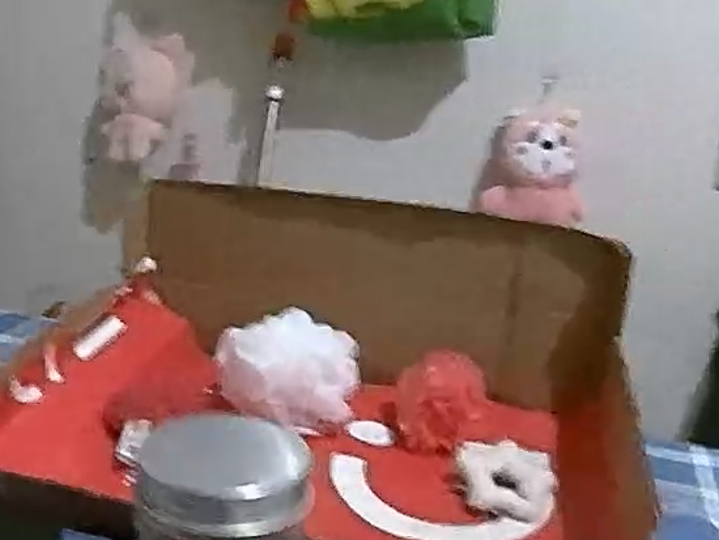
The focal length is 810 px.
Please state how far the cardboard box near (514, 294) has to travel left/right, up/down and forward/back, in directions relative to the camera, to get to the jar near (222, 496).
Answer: 15.6 centimetres to the left, 8.7 centimetres down, 33.6 centimetres back
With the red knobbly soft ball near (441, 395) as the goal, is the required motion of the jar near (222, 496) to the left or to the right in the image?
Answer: right
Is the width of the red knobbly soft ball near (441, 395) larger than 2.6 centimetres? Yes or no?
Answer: yes
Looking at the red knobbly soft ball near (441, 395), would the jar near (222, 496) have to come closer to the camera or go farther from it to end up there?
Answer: farther
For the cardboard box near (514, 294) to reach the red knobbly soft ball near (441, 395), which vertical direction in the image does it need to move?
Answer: down
